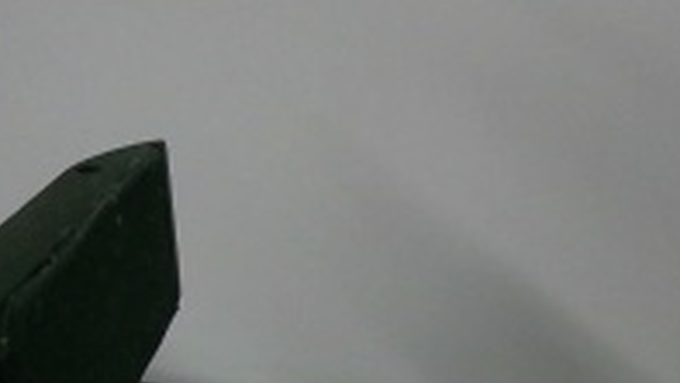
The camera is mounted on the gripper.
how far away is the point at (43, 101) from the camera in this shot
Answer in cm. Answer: Close to 18.2 cm.
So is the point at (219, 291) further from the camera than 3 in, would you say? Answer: yes
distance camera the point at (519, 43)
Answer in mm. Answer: The point at (519, 43) sits about 176 mm away.
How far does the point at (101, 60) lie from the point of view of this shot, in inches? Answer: The point at (101, 60) sits about 7.3 in away.
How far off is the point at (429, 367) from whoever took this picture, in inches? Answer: Estimated at 5.6 in.
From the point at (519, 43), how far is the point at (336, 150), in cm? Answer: That's roughly 5.2 cm.
